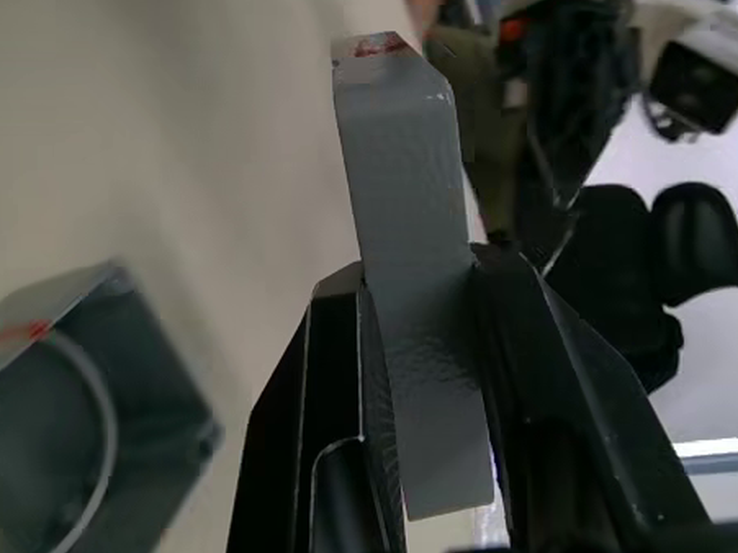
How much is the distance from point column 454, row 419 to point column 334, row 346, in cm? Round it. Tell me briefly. Between point column 454, row 419 and point column 334, row 346, the distance is 3 cm.
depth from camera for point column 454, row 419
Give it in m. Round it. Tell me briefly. From the viewpoint of this photo, point column 454, row 419 is 0.10 m away.
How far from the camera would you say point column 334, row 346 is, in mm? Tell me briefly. The estimated depth of point column 334, row 346 from the camera is 79 mm.
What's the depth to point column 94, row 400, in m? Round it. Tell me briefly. Point column 94, row 400 appears at a camera distance of 0.20 m.
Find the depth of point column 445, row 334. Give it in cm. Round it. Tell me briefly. Relative to the camera, point column 445, row 334 sits at a depth of 9 cm.
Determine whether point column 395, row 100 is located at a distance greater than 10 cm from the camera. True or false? False.
